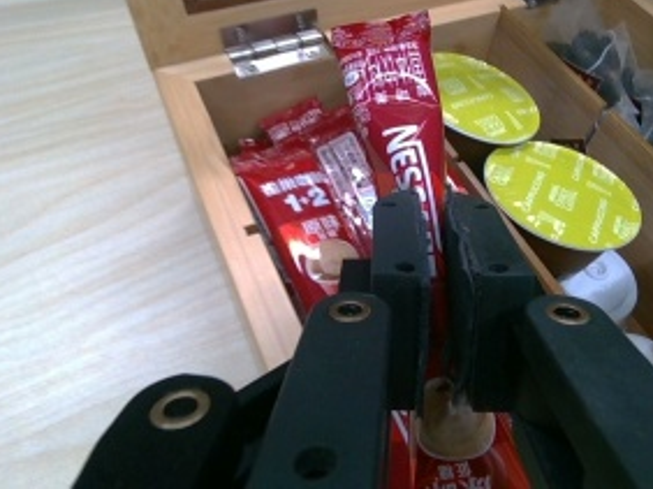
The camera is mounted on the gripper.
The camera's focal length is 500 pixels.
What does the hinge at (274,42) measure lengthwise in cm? 3.7 cm
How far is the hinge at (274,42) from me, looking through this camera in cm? 19.4 cm
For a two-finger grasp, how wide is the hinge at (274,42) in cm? 1.9 cm
